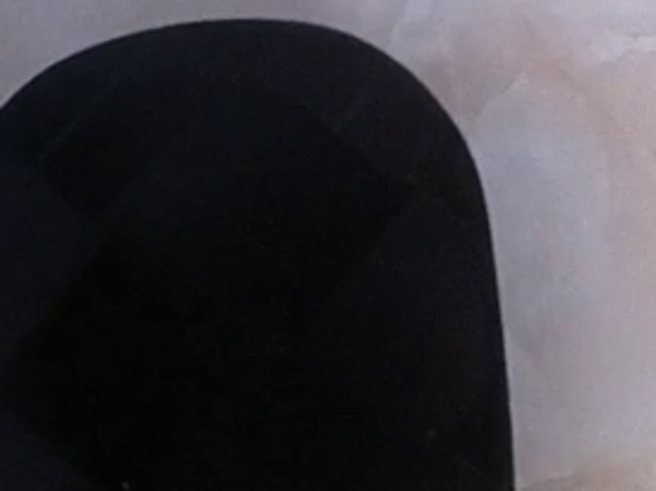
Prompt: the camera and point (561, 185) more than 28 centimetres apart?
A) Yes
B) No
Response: B) No

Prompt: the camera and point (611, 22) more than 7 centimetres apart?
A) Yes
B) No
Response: A) Yes

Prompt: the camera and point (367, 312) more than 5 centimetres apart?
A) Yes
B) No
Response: A) Yes

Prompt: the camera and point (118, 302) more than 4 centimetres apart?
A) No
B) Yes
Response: B) Yes

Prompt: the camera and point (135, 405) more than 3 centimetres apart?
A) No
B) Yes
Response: B) Yes

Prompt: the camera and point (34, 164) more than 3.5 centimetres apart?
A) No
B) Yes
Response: B) Yes

